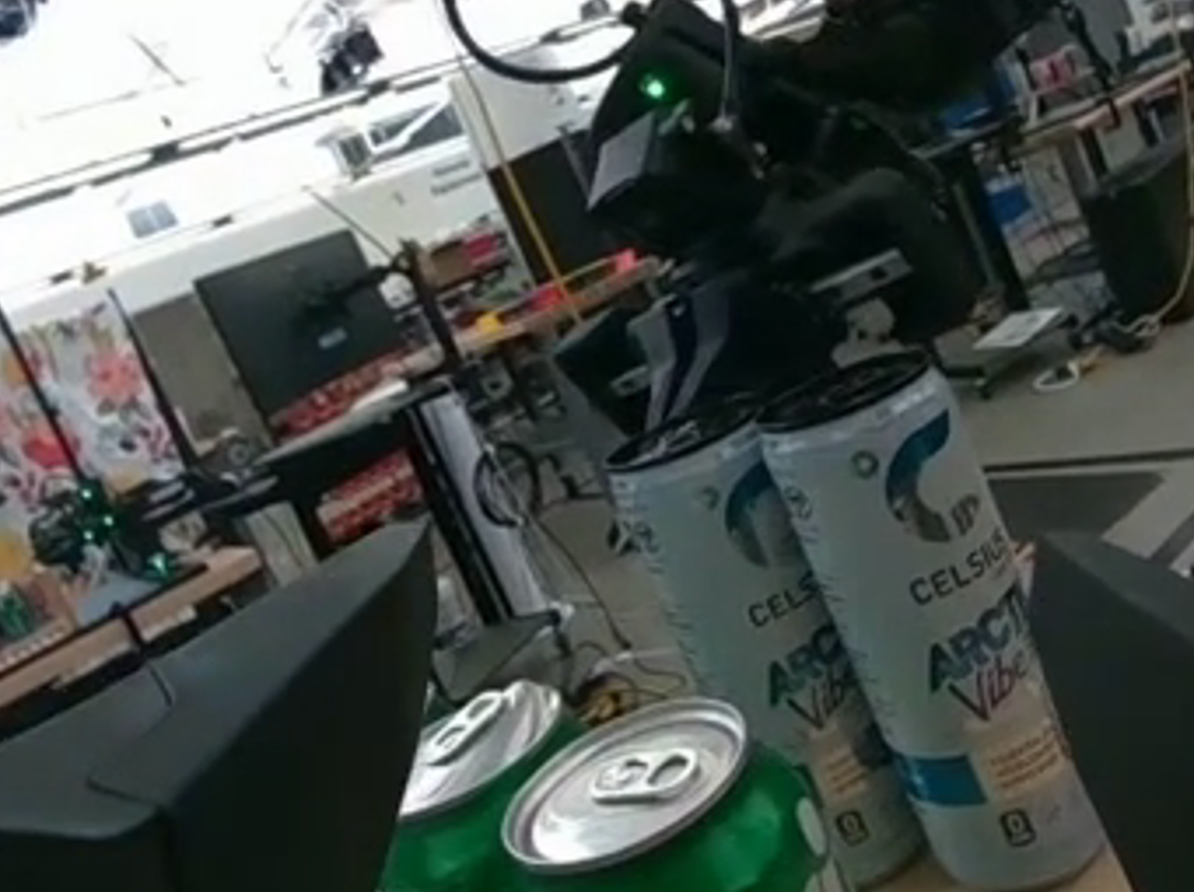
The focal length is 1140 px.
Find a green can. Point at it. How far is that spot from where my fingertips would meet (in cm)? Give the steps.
Where the fingertips would meet: at (738, 575), depth ≈ 11.0 cm
Green can: at (681, 890), depth ≈ 20.3 cm
Forward = object depth - fingertip depth = 20.3 - 11.0 = 9.3 cm
Right of the fingertips ≈ -0.2 cm
Down from the fingertips ≈ 7.3 cm
Total distance = √(forward² + right² + down²) = √(9.3² + (-0.2)² + 7.3²) = 11.8 cm
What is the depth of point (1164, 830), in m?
0.084
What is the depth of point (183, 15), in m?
4.604
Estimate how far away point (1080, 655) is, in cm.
9.5
